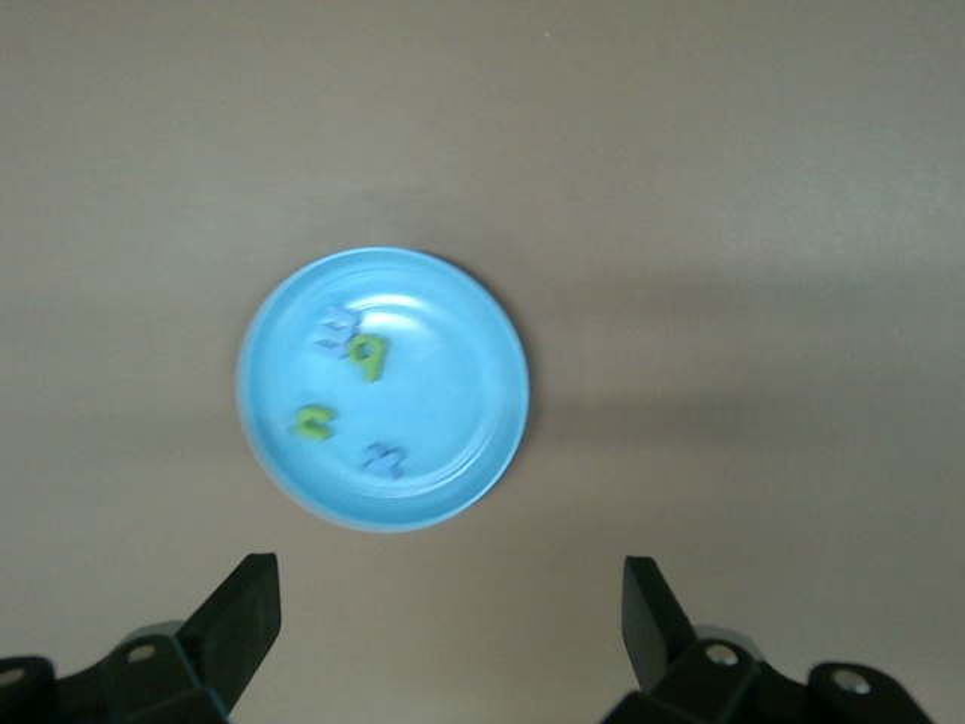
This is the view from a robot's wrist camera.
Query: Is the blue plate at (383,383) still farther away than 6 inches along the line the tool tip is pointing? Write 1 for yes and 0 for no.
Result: 1
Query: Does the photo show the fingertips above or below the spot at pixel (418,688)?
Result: Above.
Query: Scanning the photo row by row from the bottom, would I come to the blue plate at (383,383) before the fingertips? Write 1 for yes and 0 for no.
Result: 0.
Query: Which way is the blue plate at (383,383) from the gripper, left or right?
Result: Left.
